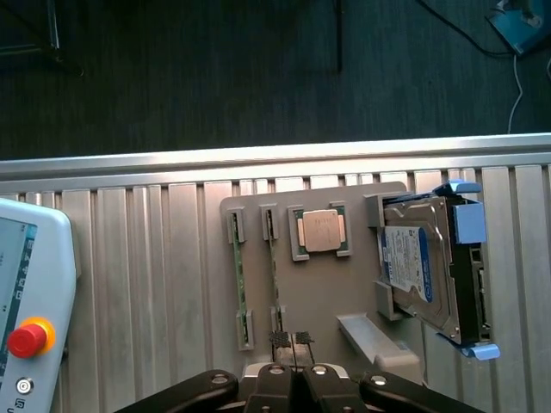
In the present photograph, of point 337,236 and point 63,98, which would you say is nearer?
point 337,236

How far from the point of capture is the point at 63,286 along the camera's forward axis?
1.087ft

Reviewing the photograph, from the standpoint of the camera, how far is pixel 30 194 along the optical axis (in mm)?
375

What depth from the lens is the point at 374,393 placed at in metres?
0.095

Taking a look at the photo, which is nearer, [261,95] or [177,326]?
[177,326]

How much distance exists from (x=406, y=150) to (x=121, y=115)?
1140mm

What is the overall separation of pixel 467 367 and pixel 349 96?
1087 millimetres

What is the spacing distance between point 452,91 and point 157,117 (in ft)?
3.694

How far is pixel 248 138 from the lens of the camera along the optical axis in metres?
1.248

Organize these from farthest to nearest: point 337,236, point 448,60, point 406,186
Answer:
point 448,60, point 406,186, point 337,236

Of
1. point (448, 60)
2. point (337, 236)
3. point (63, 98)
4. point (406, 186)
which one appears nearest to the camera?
point (337, 236)

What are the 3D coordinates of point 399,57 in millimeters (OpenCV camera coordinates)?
(485, -595, 1304)

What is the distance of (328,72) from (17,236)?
118.8 cm

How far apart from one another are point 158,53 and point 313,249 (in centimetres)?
119.4

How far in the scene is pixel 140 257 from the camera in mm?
377

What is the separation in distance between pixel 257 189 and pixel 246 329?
0.151 m

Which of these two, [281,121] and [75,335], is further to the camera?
[281,121]

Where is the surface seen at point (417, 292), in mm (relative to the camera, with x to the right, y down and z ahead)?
(119, 68, 283)

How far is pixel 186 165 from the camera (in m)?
0.383

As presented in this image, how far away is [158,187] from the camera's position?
0.380m

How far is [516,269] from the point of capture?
15.32 inches

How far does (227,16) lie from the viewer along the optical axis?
1281 mm

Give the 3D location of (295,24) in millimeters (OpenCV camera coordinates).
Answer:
(80, -714, 1291)
